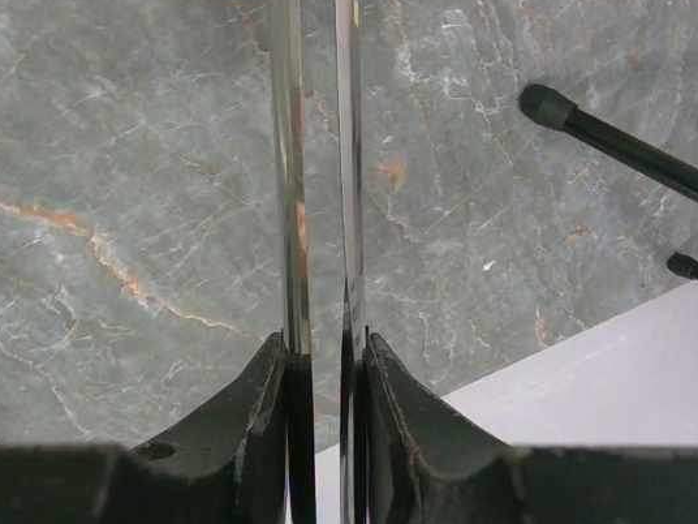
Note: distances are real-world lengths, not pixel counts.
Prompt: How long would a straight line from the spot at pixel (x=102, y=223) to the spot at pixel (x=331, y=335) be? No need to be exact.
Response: 170 millimetres

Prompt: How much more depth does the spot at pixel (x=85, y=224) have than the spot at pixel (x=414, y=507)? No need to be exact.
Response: 186 millimetres

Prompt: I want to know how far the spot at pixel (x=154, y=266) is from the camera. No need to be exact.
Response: 282 millimetres

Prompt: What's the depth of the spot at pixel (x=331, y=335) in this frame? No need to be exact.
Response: 374 millimetres

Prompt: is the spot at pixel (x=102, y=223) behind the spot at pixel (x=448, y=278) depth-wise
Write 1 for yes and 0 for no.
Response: 0

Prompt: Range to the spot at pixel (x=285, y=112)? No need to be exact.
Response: 246 millimetres

